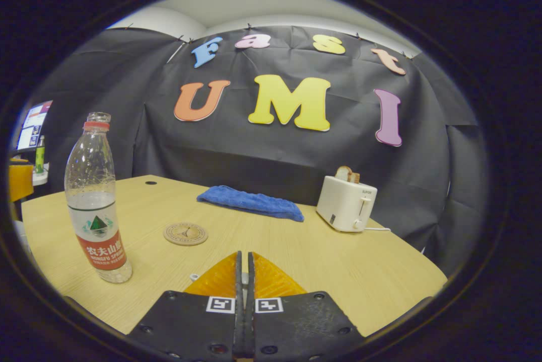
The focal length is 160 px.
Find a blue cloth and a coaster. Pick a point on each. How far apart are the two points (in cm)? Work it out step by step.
Blue cloth: at (260, 204), depth ≈ 53.5 cm
Coaster: at (186, 234), depth ≈ 29.0 cm
Difference in the image plane ≈ 16.8 cm
Depth difference = 53.5 - 29.0 = 24.5 cm
Straight-line distance = √(difference in the image plane² + depth difference²) = √(16.8² + 24.5²) = 29.7 cm
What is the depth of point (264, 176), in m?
0.674
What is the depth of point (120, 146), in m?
0.665
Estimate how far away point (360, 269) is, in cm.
21.3
